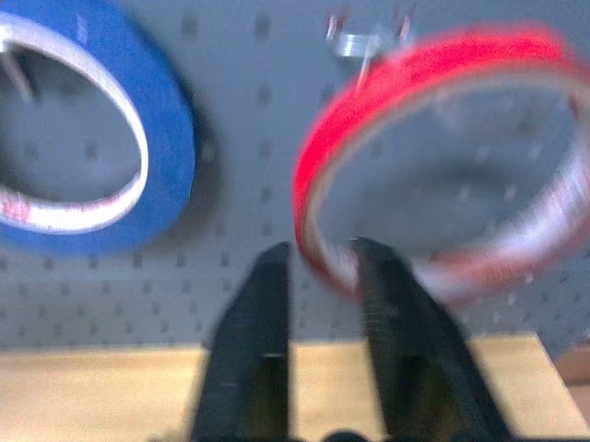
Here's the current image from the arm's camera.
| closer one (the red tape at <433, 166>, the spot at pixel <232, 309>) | spot at pixel <232, 309> |
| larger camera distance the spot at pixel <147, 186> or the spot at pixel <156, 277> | spot at pixel <156, 277> |
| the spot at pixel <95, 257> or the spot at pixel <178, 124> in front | spot at pixel <178, 124> |
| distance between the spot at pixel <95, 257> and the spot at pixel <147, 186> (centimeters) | 6.8 |
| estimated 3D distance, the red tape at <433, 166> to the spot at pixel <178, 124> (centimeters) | 11.2 |
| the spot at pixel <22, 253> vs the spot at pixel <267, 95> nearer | spot at pixel <267, 95> |
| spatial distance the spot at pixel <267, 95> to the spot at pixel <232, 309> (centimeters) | 9.6 |
